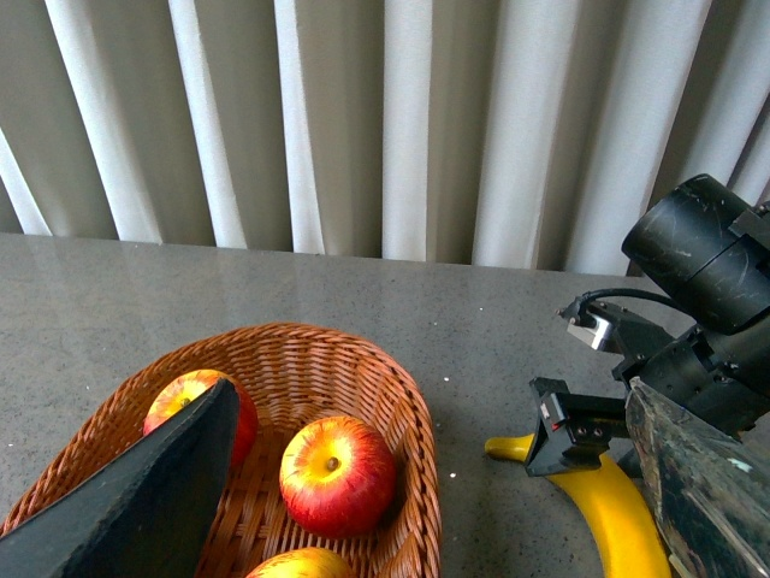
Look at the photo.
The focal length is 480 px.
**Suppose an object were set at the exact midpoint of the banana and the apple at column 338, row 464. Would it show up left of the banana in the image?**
yes

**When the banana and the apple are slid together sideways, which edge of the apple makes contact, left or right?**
right

